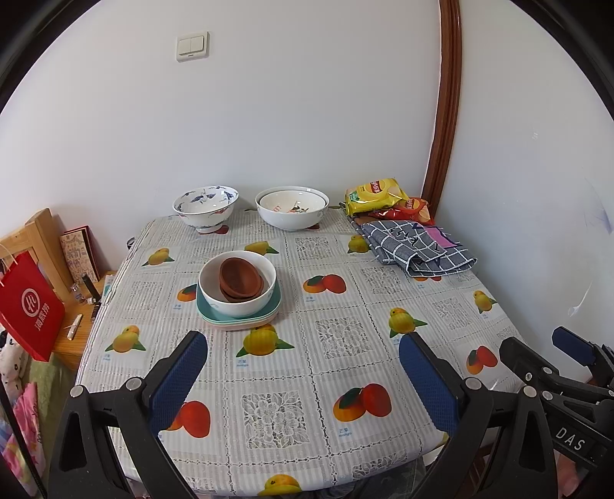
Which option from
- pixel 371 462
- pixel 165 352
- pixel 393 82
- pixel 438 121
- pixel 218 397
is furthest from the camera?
pixel 438 121

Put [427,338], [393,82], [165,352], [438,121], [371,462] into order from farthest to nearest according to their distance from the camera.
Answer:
1. [438,121]
2. [393,82]
3. [427,338]
4. [165,352]
5. [371,462]

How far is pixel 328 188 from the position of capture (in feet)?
2.389

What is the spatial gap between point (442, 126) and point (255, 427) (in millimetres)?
944

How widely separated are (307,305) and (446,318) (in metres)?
0.273

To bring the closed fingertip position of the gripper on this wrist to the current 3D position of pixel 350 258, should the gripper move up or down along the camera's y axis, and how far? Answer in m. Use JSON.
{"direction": "up", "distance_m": 0.054}

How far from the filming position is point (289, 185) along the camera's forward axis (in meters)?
0.697

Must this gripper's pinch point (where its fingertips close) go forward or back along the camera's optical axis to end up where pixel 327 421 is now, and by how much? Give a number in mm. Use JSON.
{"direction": "forward", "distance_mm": 124}

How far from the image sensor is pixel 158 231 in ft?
1.907

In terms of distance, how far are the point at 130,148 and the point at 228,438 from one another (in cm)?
76.6

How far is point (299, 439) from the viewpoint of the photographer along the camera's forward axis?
23.4cm

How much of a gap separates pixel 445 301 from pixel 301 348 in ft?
1.042

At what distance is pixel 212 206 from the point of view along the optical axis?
0.637 meters

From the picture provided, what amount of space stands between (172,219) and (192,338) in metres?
0.667

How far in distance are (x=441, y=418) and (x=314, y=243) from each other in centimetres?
50.8

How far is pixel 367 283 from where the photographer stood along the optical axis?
46.4 centimetres

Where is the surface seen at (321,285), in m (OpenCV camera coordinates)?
(0.034, 0.035, 0.454)

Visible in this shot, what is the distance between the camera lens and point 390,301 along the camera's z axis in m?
0.430

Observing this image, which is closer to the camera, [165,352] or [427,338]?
[165,352]

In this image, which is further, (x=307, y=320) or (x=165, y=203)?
(x=165, y=203)

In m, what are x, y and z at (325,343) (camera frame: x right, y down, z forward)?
(0.034, 0.118, 0.352)

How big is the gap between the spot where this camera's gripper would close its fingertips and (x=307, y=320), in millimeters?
263

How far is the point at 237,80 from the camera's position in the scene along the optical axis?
0.474 m

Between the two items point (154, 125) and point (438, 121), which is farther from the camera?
point (438, 121)

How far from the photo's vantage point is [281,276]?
0.466 meters

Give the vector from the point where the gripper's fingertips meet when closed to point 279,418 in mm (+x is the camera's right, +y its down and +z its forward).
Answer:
(-31, 157, 125)

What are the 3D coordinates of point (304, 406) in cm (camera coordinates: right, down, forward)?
(0.2, 18.2, 27.1)
